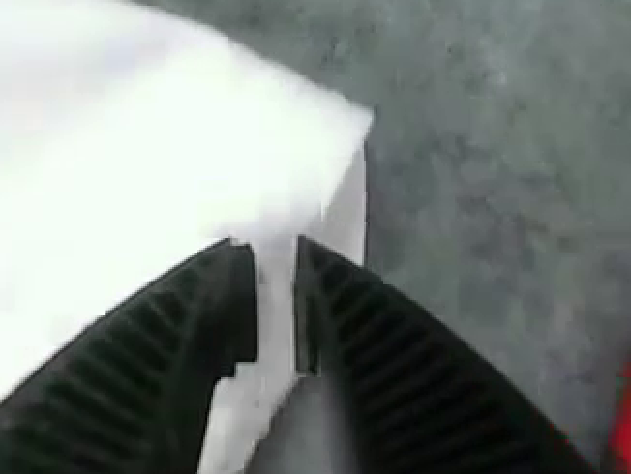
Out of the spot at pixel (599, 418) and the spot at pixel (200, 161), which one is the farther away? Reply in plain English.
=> The spot at pixel (599, 418) is deeper.
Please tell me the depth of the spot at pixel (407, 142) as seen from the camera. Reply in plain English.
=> Looks like 16.3 cm.
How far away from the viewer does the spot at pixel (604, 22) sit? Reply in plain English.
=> I'd say 16.3 cm.
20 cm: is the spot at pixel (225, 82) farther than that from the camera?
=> No
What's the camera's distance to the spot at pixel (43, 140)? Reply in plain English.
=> Estimated at 15.0 cm.
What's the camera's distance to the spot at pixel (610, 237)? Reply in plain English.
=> 17.4 cm.
